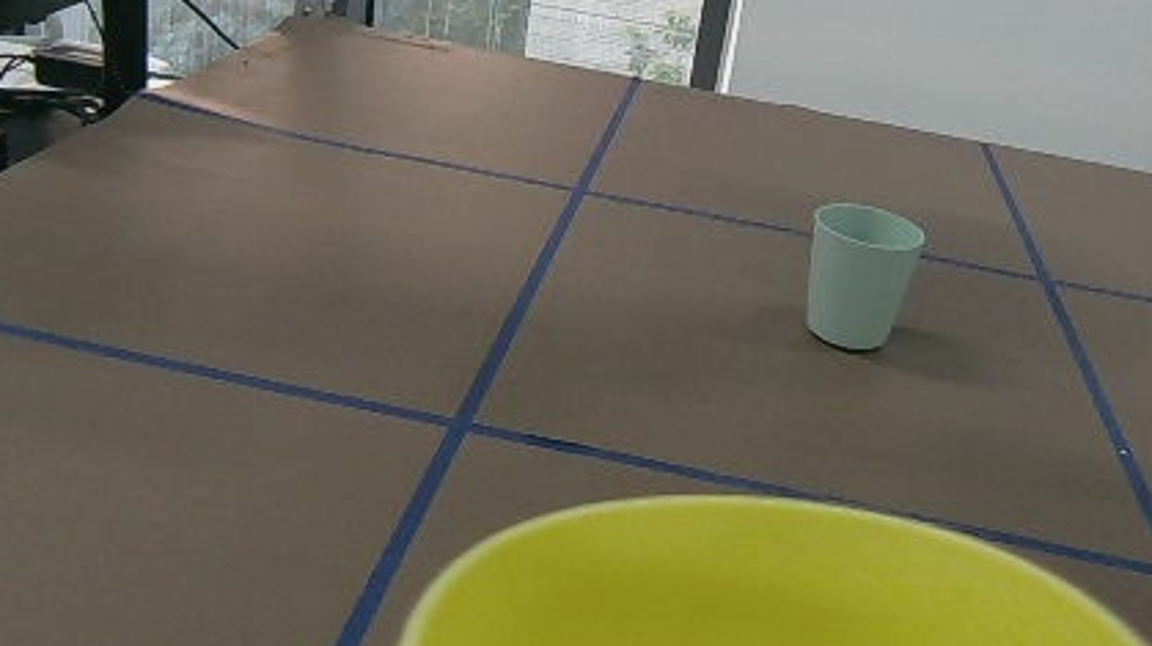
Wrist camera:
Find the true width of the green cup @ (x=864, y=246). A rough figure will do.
about 0.07 metres
